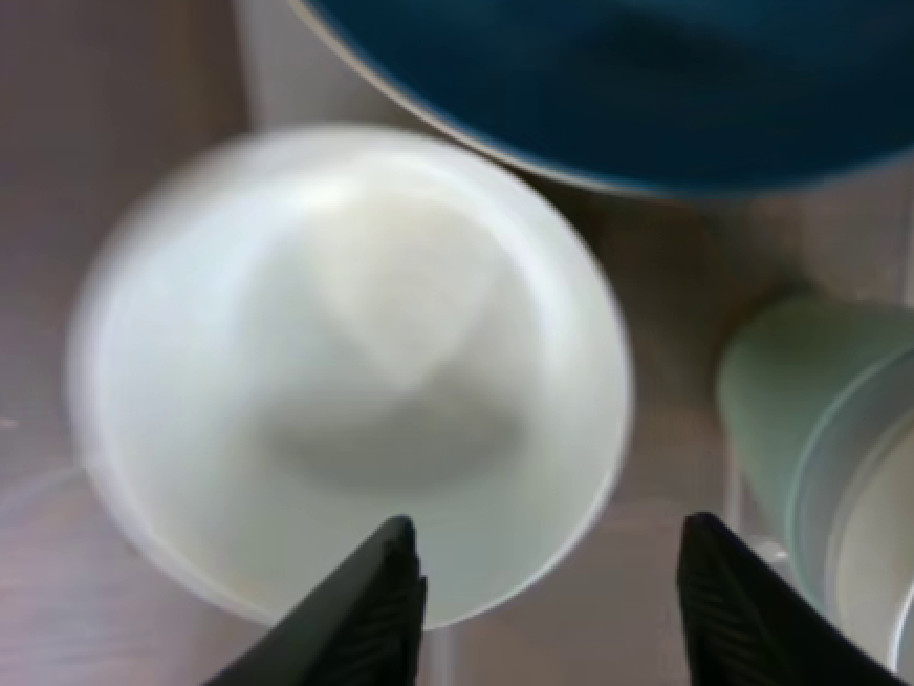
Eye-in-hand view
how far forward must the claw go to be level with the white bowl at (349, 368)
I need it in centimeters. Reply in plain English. The white bowl at (349, 368) lies ahead of the gripper tips, along the gripper axis, by 12 centimeters.
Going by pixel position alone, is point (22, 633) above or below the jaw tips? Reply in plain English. Point (22, 633) appears below the jaw tips in the image.
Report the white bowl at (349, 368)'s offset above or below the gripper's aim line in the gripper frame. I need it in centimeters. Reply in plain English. For the arm to point straight at the white bowl at (349, 368), its up/down shift in the end effector's frame is 4 centimeters down.
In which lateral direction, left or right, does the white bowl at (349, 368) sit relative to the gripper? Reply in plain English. The side of the gripper that the white bowl at (349, 368) is on is the left.
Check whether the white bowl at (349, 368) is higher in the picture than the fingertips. Yes.
